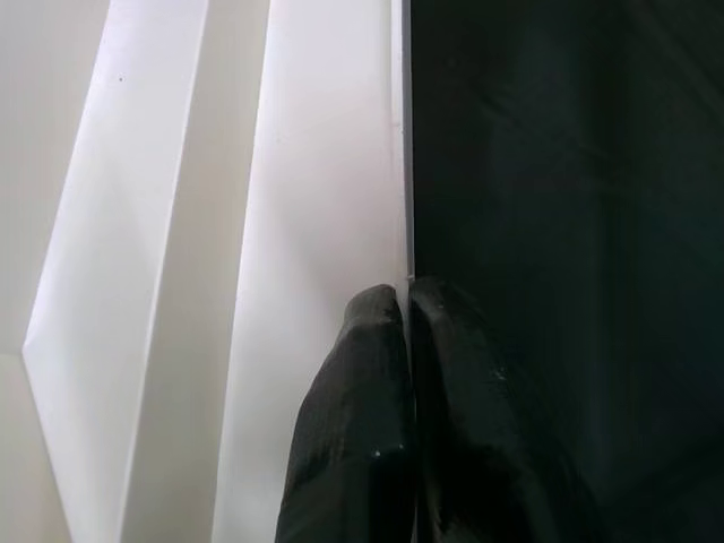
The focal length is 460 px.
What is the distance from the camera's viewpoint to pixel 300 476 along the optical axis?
0.06m

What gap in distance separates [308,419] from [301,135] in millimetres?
102

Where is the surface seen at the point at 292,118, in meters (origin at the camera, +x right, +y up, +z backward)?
(-0.023, 0.047, -0.147)

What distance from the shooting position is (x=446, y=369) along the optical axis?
2.55 inches

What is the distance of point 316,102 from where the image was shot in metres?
0.15

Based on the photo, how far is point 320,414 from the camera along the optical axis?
6.1cm

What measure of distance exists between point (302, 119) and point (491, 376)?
10.4cm

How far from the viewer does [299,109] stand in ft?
0.48

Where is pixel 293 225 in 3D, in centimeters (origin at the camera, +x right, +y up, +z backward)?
(-2.1, 1.3, -13.9)

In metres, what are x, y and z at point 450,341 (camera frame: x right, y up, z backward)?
(0.013, -0.011, -0.069)

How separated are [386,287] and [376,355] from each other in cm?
3.0

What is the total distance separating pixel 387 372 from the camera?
6.1 centimetres

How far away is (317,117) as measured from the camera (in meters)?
0.14

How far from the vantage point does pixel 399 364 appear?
6.3 centimetres

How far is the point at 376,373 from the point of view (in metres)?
0.06
